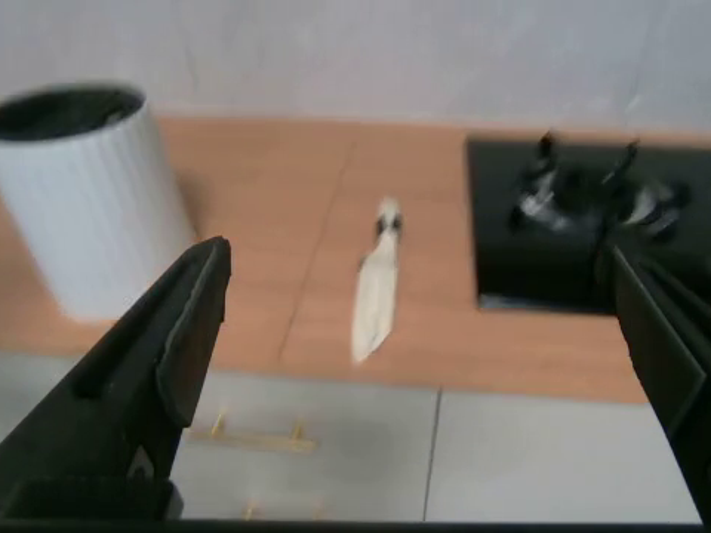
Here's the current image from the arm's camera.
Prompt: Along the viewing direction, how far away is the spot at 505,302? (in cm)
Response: about 51 cm

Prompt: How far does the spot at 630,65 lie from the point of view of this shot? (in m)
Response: about 0.79 m

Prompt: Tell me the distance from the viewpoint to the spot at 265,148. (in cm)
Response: about 81 cm

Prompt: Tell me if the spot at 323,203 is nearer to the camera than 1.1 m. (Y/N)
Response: Y

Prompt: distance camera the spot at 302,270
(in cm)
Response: about 57 cm

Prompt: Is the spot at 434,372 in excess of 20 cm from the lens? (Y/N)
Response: Y

